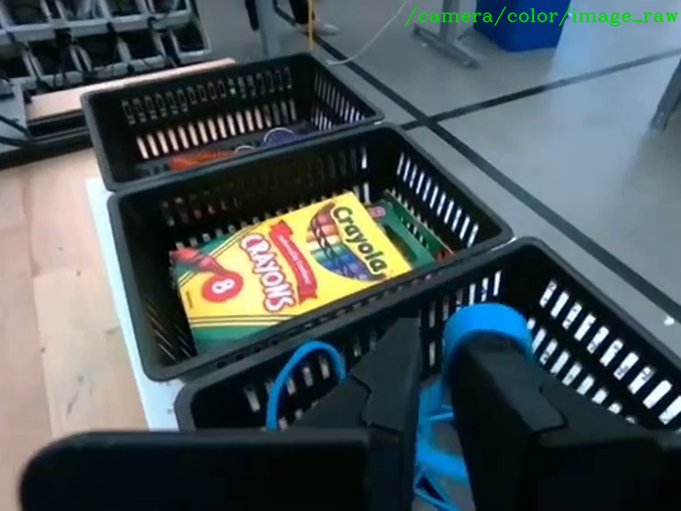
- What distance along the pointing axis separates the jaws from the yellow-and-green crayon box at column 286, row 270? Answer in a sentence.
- That'd be 9.8 centimetres.
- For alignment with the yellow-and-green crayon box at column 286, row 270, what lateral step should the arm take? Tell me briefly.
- Just about 5.7 centimetres to the left.
